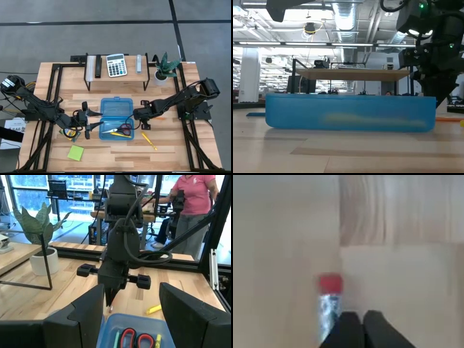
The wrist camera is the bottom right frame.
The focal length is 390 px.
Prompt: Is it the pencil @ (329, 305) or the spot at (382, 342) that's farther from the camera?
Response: the pencil @ (329, 305)

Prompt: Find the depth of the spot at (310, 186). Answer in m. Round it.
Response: 0.11 meters

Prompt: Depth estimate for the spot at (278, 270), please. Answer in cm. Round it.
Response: 12 centimeters

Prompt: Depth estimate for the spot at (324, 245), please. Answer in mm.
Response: 117 millimeters

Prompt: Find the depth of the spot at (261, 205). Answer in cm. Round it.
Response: 11 centimeters

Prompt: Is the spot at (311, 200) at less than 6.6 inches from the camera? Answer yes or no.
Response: yes

